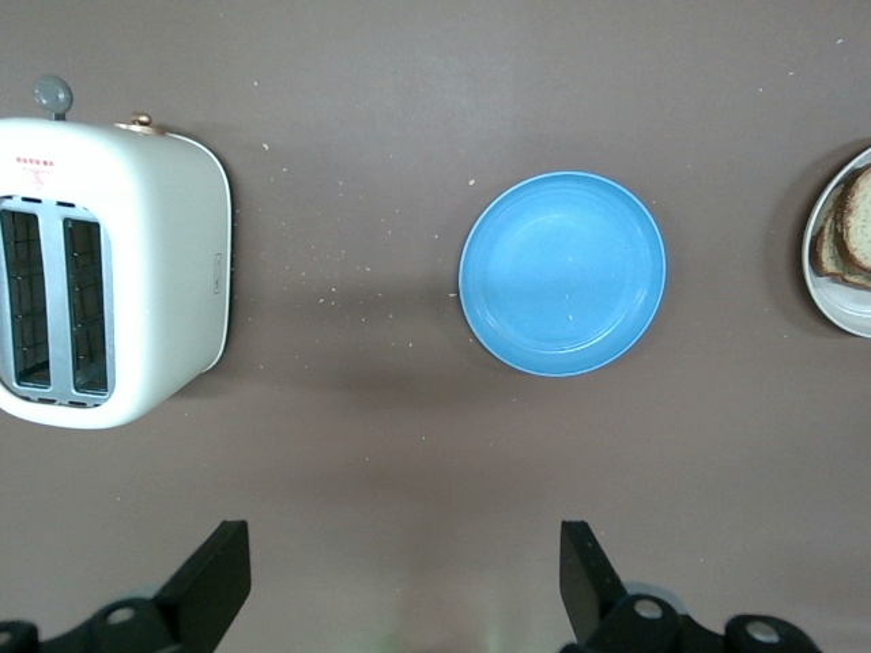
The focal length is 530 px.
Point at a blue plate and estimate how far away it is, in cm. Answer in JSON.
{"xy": [564, 257], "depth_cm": 52.1}
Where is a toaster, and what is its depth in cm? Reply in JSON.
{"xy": [116, 216], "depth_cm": 35.3}
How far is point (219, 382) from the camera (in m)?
0.561
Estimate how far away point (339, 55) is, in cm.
47.4
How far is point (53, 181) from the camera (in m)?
0.345
